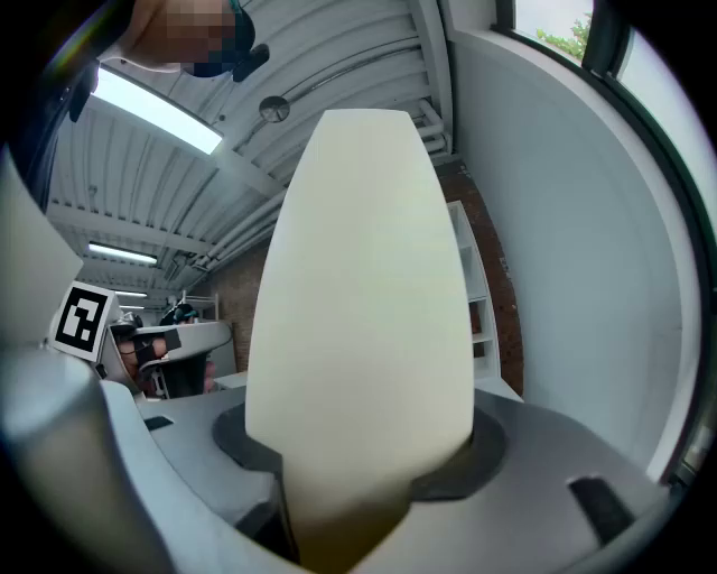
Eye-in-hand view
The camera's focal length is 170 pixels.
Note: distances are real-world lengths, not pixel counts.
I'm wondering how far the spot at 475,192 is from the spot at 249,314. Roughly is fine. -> ~120 in.
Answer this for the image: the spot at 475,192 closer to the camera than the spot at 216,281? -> Yes.
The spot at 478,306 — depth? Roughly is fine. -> ~42 in.
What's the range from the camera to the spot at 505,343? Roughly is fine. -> ~40 in.
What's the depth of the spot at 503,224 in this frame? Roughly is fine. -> ~40 in.
